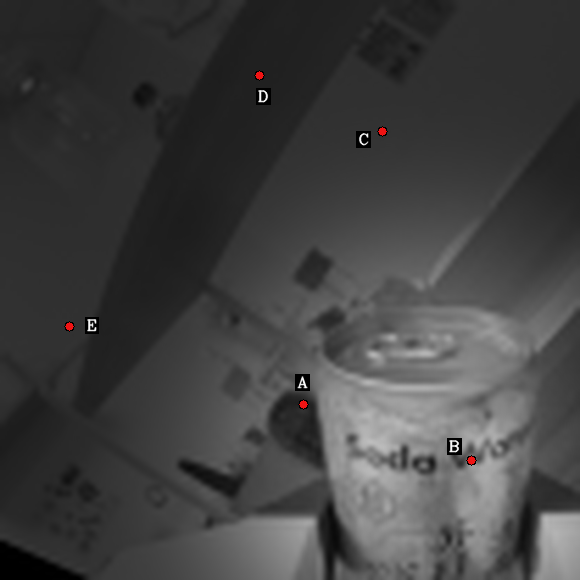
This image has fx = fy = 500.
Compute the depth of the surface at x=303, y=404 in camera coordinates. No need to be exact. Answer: 26 cm.
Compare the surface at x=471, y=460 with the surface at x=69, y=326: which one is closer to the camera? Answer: The surface at x=471, y=460.
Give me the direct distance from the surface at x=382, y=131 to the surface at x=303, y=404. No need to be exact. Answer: 181 cm.
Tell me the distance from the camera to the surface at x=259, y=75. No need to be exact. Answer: 19 cm.
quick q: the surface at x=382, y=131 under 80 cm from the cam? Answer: No.
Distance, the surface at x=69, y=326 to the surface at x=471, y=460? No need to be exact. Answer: 138 cm.
